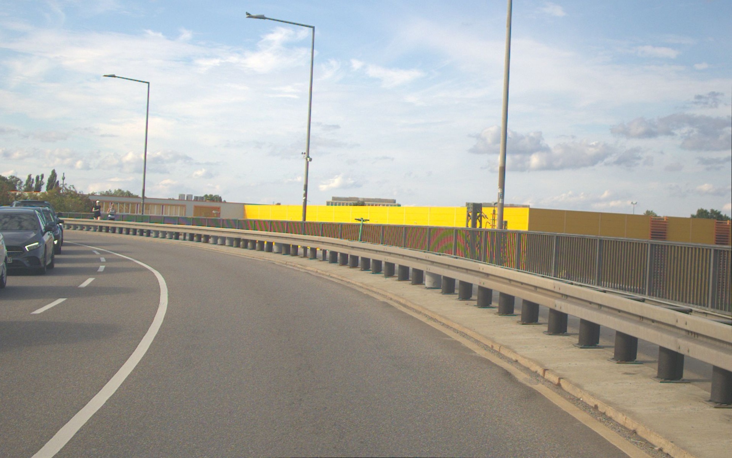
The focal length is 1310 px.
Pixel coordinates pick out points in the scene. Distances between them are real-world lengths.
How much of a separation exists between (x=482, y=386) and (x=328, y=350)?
9.57ft

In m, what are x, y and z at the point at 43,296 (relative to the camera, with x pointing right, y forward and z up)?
(-5.26, 21.50, -1.18)

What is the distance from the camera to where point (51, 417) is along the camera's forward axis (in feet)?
30.7

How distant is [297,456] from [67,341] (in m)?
7.26

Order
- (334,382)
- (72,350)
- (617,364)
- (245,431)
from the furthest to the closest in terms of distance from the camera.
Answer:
(72,350) → (617,364) → (334,382) → (245,431)

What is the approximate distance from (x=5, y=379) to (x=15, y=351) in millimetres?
2013

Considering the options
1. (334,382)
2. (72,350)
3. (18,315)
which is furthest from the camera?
(18,315)

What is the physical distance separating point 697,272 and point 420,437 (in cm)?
1059

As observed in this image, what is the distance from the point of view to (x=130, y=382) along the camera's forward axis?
11.2m

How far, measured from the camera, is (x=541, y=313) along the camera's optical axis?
16.0m

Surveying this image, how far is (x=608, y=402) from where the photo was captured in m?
9.96

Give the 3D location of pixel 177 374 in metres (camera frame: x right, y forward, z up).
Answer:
(-1.67, 11.77, -1.34)

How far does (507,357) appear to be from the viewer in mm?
13428

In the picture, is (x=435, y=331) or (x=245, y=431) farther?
(x=435, y=331)

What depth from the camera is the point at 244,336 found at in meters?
15.3

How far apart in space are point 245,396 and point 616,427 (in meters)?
3.05

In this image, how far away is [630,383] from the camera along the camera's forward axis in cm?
1099

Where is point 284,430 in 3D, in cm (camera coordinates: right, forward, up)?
(-54, 890, -139)

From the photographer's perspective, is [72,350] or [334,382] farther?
[72,350]

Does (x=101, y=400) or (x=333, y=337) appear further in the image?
(x=333, y=337)

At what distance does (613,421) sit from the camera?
9.44 meters

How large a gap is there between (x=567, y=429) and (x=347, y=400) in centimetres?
197

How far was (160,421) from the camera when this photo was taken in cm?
928
